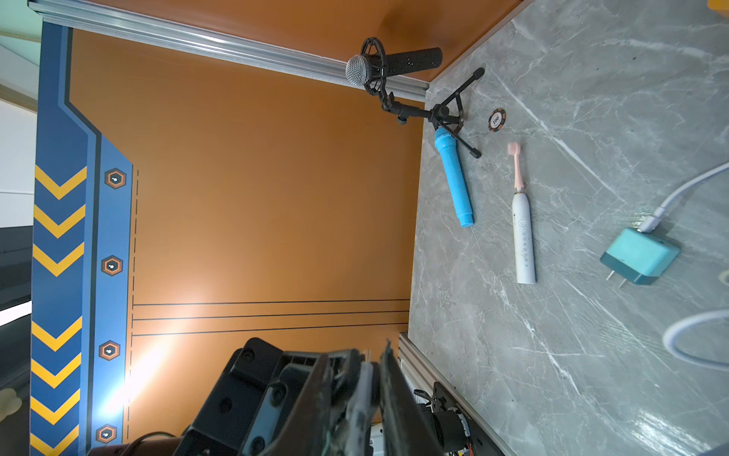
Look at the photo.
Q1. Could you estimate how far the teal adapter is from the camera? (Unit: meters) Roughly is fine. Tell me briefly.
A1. I'd estimate 0.27 m.

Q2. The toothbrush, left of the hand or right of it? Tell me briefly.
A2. I'd say right.

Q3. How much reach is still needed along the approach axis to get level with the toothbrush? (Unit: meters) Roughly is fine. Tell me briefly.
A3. 0.32 m in the pointing direction.

